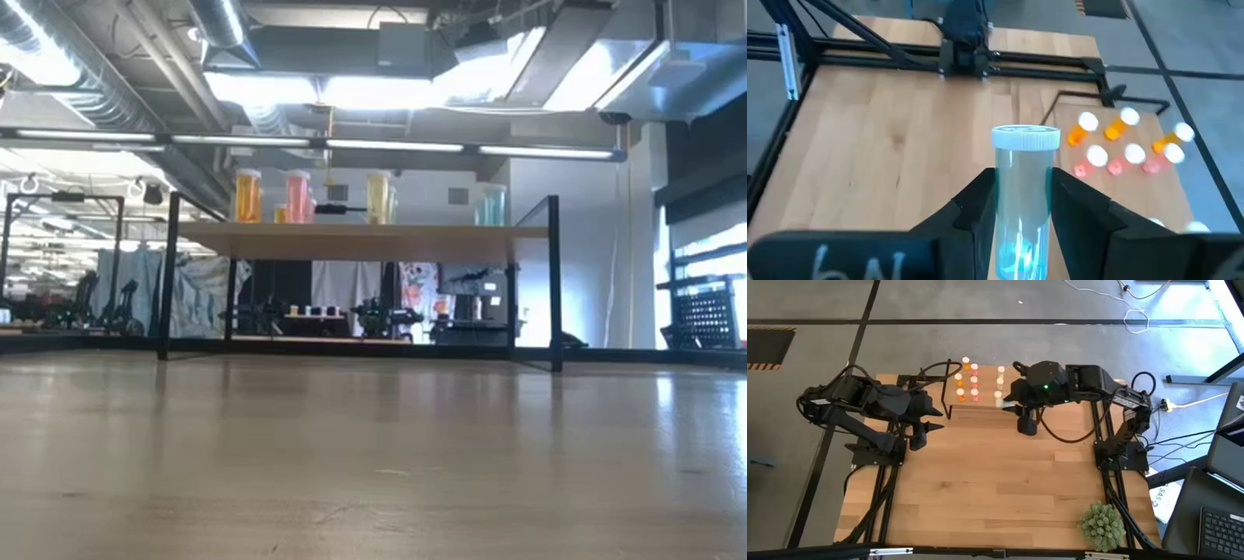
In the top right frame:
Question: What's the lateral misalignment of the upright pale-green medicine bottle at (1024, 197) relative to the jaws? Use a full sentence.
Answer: The side-to-side move that centers the gripper on the upright pale-green medicine bottle at (1024, 197) is 0.1cm to the right.

